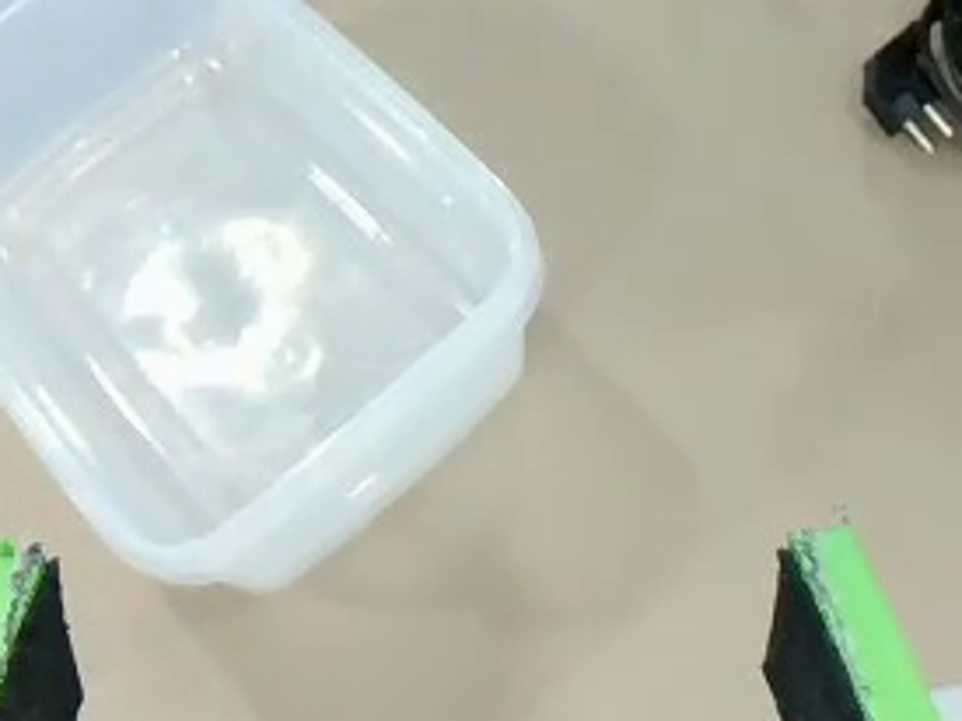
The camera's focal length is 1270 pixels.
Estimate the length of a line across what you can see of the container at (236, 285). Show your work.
Actual size ≈ 21.4 cm
Edges: (0, 402), (392, 80)
Size in the image = √((392 - 0)² + (402 - 80)²) = 507 px
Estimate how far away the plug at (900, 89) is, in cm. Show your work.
Actual size ≈ 5.2 cm
Edges: (889, 44), (916, 146)
Size in the image = √((916 - 889)² + (146 - 44)²) = 106 px
Distance = focal length × actual size / size in the image = 1270 × 5.2 / 106 = 62.3 cm
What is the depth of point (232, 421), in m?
0.600
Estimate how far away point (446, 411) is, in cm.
51.7
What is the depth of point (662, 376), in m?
0.574
